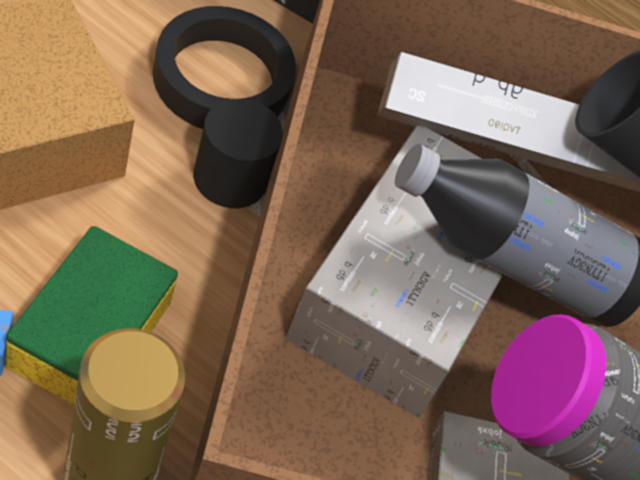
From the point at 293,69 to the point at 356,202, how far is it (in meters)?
0.111

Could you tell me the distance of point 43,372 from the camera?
0.769 meters

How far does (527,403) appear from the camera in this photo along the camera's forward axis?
67.7cm

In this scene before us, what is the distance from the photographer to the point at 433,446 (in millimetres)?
811

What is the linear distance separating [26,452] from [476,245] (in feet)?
0.966

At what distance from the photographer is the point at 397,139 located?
0.957 meters

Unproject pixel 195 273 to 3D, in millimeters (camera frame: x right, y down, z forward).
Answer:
(-82, 22, 856)

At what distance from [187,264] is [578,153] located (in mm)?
270

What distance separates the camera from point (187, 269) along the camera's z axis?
0.857 metres

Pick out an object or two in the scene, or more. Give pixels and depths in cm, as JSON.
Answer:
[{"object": "can", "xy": [124, 407], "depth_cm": 64.3}]

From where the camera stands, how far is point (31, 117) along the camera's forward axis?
820 millimetres

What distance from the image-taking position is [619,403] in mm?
661

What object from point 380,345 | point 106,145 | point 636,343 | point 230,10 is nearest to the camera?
point 380,345

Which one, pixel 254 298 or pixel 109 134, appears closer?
pixel 254 298

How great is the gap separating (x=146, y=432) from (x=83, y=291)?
0.154 meters

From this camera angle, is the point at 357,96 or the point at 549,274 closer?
the point at 549,274

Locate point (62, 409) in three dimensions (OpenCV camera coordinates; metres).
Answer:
(-0.154, 0.101, 0.781)

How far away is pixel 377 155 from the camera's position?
94.4 centimetres
